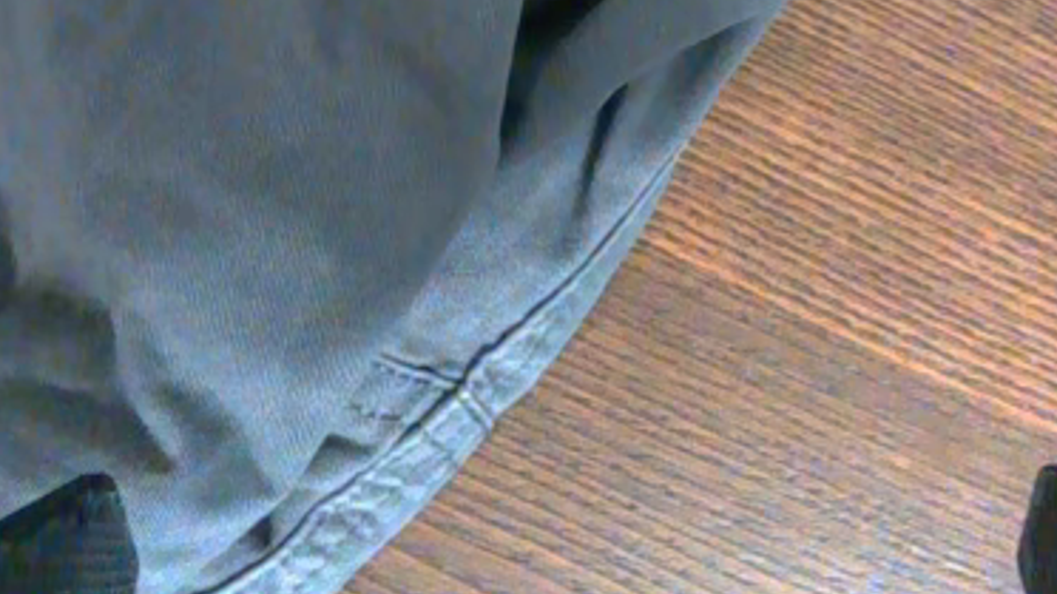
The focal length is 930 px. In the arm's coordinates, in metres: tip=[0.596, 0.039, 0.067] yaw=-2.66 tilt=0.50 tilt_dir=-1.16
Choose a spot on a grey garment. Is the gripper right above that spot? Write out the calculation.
Grey garment: at (100, 52)
Spot straight below the gripper: (564, 398)
Gap right in the picture ≈ -0.058 m
Gap up in the picture ≈ 0.052 m
Picture right, in the arm's axes = (cos(yaw), sin(yaw)) = (cos(-2.66), sin(-2.66)) = (-0.886, -0.463)
Picture up, in the arm's axes = (-sin(yaw), cos(yaw)) = (0.463, -0.886)
Move = gap right · picture right + gap up · picture up = -0.058 · (-0.886, -0.463) + 0.052 · (0.463, -0.886) = (0.075, -0.019) m
New position = tip + move = (0.596, 0.039) + (0.075, -0.019) = (0.671, 0.020) m
Distance to move = √(0.075² + (-0.019)²) = 0.077 m
Lined up (within 0.02 m)? 0.077 ≥ 0.02, so no
